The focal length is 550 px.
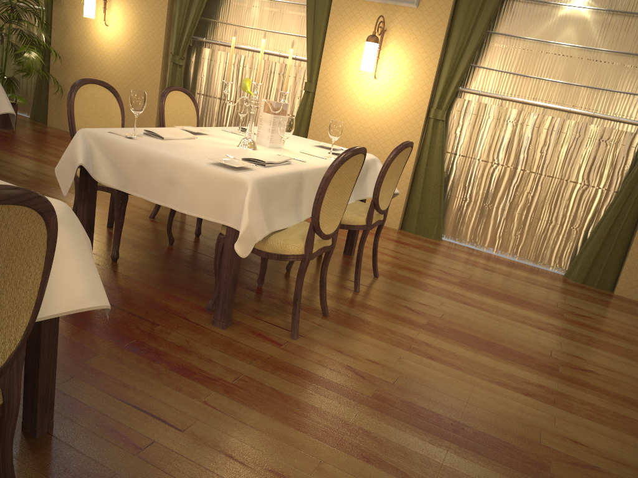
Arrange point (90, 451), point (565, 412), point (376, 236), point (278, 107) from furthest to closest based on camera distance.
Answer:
1. point (376, 236)
2. point (278, 107)
3. point (565, 412)
4. point (90, 451)

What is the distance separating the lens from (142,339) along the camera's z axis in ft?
7.91

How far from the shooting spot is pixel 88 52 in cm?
628

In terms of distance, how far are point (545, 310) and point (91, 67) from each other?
543 centimetres

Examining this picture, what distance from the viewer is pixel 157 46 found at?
5863 millimetres

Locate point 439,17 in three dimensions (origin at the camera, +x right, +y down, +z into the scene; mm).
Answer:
(1008, -1852, 4620)

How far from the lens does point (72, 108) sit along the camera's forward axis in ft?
10.3

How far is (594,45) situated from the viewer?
14.4ft

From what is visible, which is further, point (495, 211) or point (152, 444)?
point (495, 211)

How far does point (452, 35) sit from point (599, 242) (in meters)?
2.08

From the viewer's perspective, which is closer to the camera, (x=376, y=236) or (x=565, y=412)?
(x=565, y=412)

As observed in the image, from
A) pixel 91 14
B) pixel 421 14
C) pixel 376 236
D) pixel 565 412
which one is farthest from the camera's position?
pixel 91 14

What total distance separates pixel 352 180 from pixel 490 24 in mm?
2601

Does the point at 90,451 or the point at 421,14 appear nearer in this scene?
the point at 90,451

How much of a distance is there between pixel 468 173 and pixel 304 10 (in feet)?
7.31

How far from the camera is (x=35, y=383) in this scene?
168 centimetres

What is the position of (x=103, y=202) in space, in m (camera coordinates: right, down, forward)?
(-1.64, -0.28, 4.20)

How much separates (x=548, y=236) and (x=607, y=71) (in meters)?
1.39

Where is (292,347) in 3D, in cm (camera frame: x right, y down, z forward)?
(-12, 51, 260)

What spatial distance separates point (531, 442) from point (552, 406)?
37cm

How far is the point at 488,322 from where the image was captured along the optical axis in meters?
3.37

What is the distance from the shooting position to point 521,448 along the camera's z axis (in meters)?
2.17

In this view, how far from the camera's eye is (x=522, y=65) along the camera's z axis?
4.64 m
